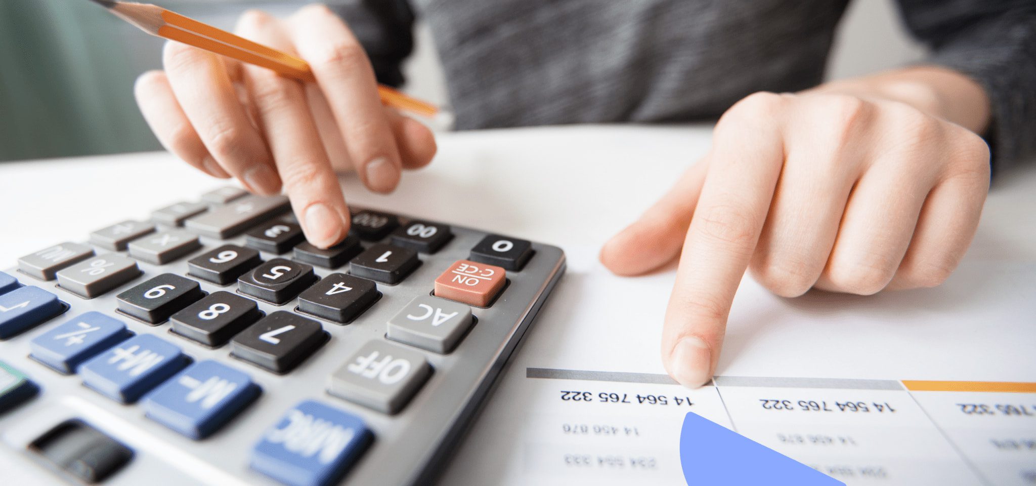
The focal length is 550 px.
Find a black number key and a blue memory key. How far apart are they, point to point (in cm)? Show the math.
Black number key: at (278, 341), depth ≈ 8.3 cm
Blue memory key: at (200, 398), depth ≈ 7.4 cm
Difference in the image plane ≈ 0.9 cm
Depth difference = 8.3 - 7.4 = 0.9 cm
Total distance = √(difference in the image plane² + depth difference²) = √(0.9² + 0.9²) = 1.3 cm
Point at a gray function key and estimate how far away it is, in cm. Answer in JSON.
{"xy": [238, 215], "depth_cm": 12.8}
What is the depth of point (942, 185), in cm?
10.2
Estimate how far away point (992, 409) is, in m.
0.08
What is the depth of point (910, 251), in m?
0.10
